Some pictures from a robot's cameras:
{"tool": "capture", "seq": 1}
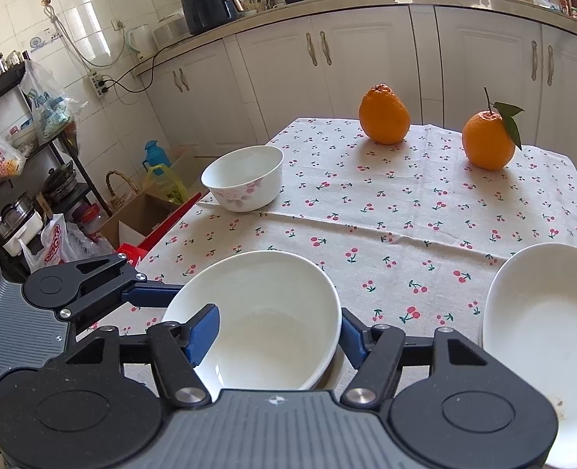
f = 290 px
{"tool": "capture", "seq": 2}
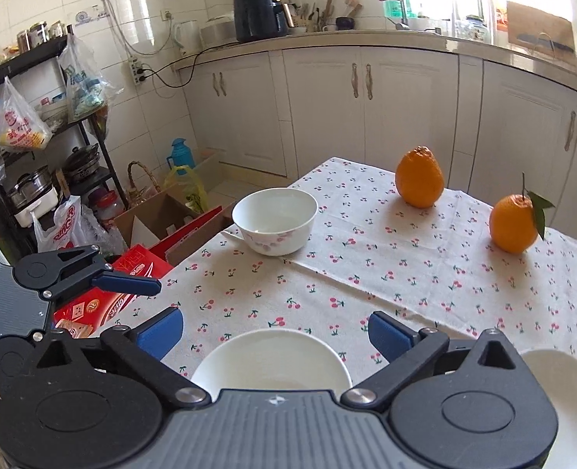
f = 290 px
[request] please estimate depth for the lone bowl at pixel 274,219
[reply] About 16.3 inches
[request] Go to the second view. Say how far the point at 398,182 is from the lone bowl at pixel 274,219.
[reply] About 8.0 inches
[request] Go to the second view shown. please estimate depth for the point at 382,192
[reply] About 18.6 inches
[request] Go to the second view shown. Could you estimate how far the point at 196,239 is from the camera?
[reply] About 31.4 inches
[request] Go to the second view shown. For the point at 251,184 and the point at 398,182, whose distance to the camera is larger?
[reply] The point at 251,184
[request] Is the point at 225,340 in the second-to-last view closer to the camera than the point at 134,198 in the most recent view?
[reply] Yes
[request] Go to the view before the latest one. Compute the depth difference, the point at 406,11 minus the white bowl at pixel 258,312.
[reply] About 20.1 inches
